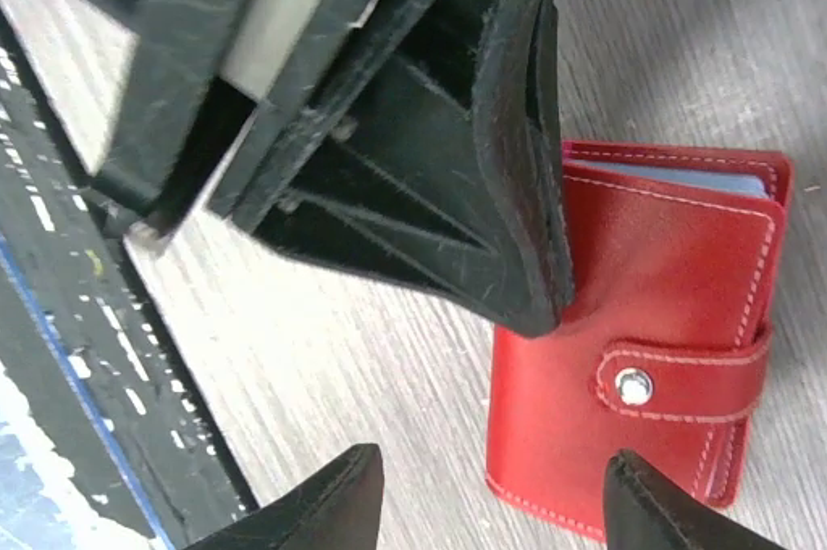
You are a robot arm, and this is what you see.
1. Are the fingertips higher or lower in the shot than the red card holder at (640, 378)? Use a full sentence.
The fingertips are lower in the shot.
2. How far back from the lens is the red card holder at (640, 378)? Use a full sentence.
From where the picture was taken, the red card holder at (640, 378) is about 17.8 cm away.
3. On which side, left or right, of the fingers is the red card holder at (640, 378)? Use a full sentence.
In the photo, the red card holder at (640, 378) is found to the right of the gripper.
